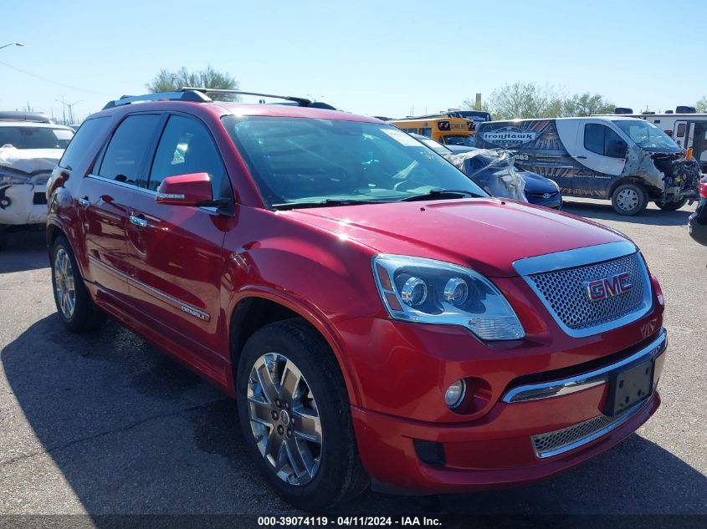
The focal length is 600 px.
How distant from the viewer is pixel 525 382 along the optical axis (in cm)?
214

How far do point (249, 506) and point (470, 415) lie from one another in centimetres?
118

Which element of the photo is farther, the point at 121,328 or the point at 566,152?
the point at 566,152

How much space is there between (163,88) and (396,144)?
47705 millimetres

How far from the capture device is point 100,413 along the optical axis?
357 cm

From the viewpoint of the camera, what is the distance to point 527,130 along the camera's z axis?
14.9 metres

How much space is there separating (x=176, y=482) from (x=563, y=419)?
1814mm

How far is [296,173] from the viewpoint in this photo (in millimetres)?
3141

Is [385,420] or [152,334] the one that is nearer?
[385,420]

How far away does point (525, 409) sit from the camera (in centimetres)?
212

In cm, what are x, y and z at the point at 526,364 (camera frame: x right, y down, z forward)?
(62, 36, 212)

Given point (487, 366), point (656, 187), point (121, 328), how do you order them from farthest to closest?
point (656, 187)
point (121, 328)
point (487, 366)

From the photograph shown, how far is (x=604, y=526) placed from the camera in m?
2.54

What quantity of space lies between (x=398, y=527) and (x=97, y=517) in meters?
1.30

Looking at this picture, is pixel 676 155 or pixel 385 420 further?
pixel 676 155

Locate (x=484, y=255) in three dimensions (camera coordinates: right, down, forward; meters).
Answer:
(0.51, -0.04, 2.30)

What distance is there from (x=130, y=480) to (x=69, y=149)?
3.23 m

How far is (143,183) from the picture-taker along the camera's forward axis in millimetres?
3697

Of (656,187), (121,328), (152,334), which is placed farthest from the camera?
(656,187)

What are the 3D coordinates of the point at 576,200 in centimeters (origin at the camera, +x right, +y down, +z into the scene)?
(636, -184, 1697)

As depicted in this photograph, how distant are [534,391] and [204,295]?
5.59ft

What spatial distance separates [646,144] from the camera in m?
13.0

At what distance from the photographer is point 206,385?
398 cm
